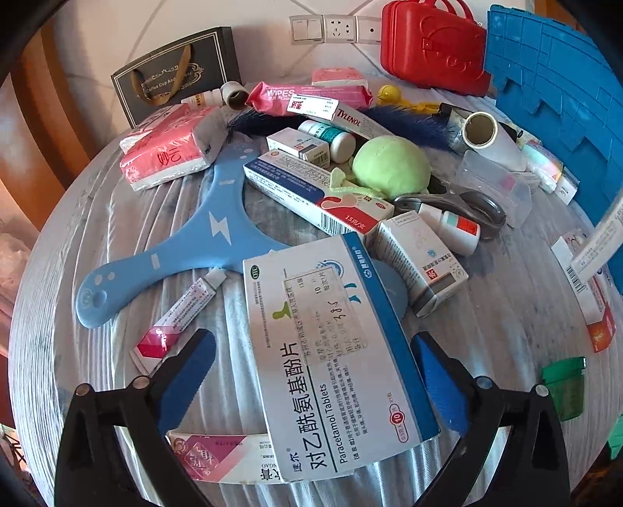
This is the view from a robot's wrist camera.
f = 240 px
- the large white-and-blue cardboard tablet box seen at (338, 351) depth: 9.9 cm.
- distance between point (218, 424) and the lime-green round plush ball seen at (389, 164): 21.0 cm.
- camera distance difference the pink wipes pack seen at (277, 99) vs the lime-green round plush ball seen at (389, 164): 6.2 cm.
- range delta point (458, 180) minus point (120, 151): -14.7 cm.
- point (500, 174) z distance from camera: 18.0 cm.
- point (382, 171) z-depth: 16.5 cm.
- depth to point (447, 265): 12.7 cm.
